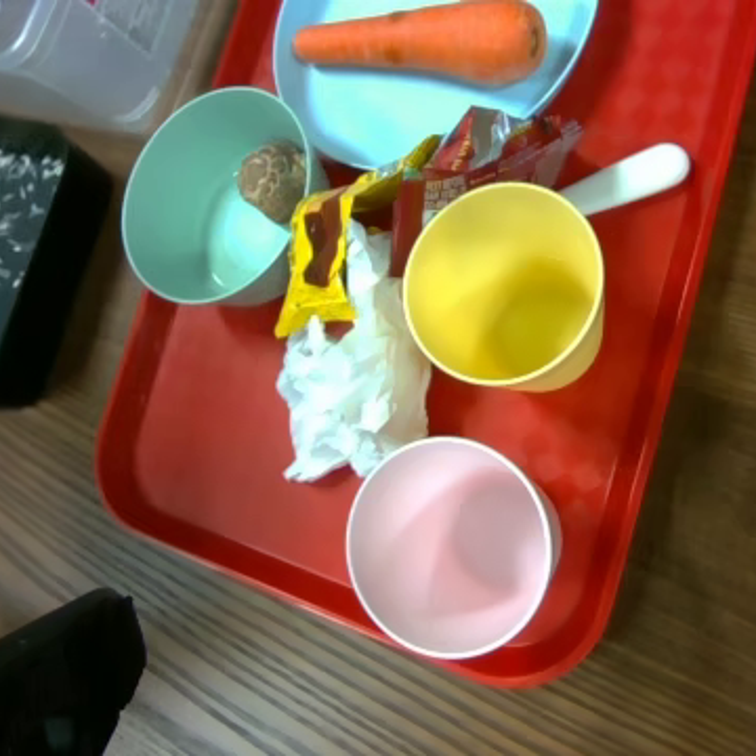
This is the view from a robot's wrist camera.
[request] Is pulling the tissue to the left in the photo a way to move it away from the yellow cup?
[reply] yes
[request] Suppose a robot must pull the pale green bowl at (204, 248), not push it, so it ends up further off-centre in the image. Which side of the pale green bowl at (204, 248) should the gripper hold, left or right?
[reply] left
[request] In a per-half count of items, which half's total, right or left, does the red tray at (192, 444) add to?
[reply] left
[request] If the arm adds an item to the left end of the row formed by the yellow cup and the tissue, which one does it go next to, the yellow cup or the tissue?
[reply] the tissue
